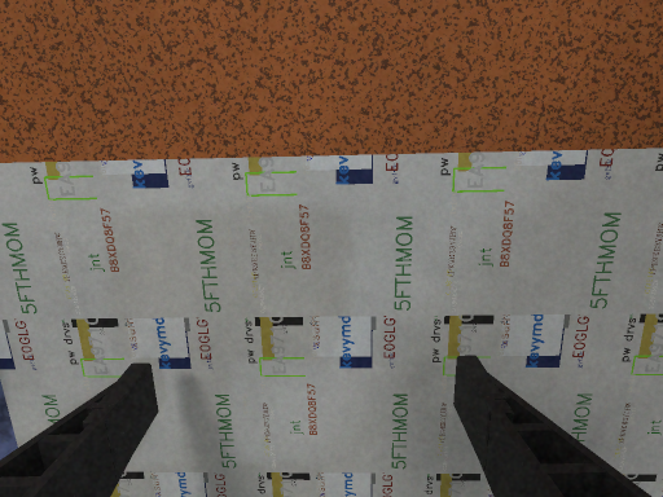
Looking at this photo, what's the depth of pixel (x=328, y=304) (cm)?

approximately 16.3 centimetres

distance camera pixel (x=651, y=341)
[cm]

approximately 16.3 centimetres

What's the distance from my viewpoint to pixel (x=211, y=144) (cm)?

approximately 14.8 centimetres

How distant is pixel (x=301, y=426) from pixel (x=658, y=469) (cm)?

approximately 15.3 centimetres

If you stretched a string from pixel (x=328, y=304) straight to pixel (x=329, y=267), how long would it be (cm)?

approximately 1.5 centimetres

